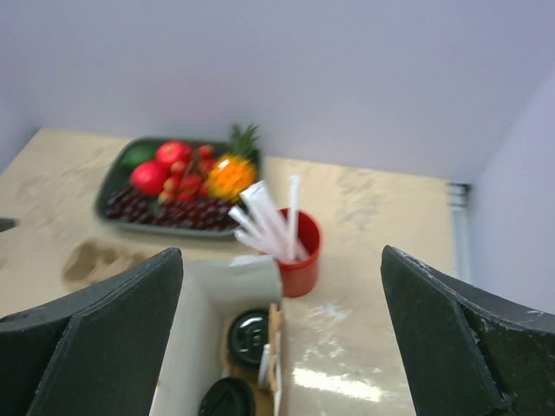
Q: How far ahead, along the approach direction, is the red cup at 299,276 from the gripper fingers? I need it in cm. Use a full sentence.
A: The approach depth from the fingertips to the red cup at 299,276 is about 20.0 centimeters.
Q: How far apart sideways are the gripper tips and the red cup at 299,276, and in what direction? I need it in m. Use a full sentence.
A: The left/right displacement of the red cup at 299,276 relative to the tool tip is 0.026 meters to the right.
